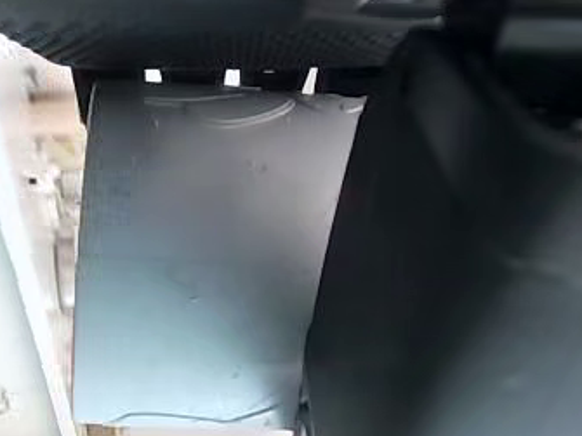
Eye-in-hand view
1. Tell me the distance from the viewpoint to pixel (197, 167). Use millimeters. Number only.
86
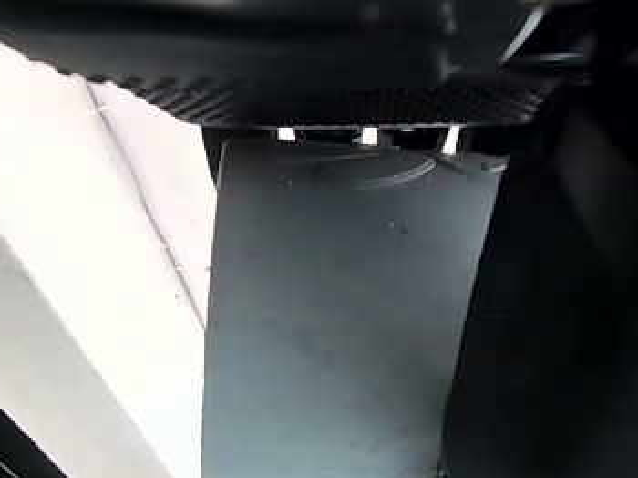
2. Tell me the distance from the viewpoint to pixel (301, 312). Use millimeters. Number only.
83
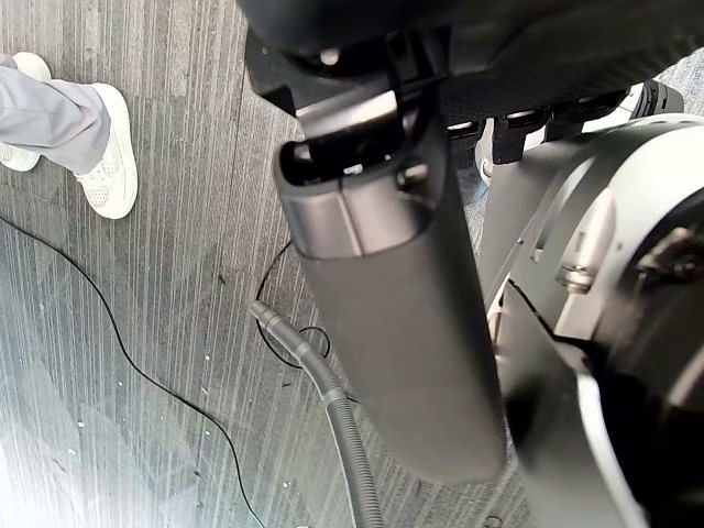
3. Tell me the distance from the viewpoint to pixel (581, 283). Use millimeters. Number only.
73
